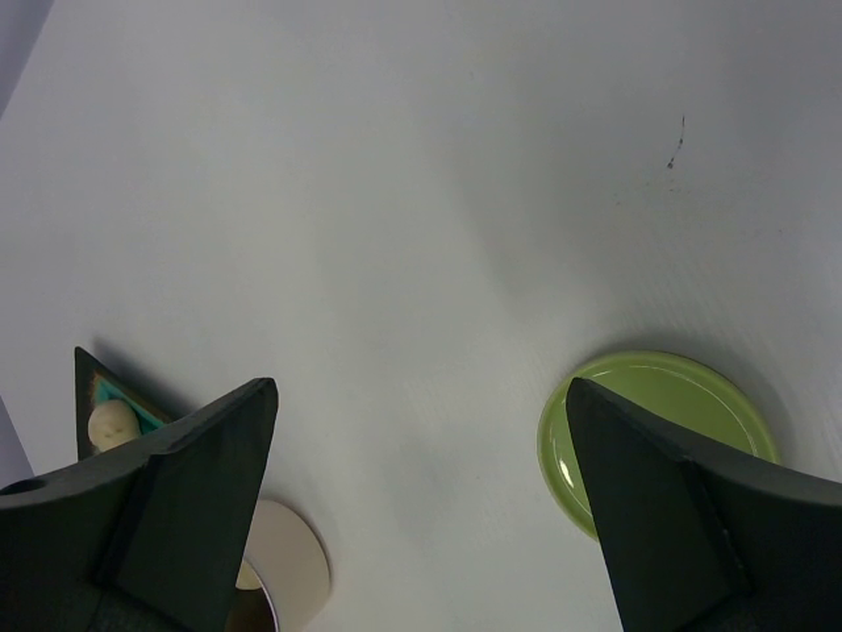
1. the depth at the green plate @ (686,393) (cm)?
24.8 centimeters from the camera.
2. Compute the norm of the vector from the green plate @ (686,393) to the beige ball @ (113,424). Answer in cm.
Just about 52.2 centimeters.
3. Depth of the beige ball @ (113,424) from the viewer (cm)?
The beige ball @ (113,424) sits about 51.7 centimeters away.
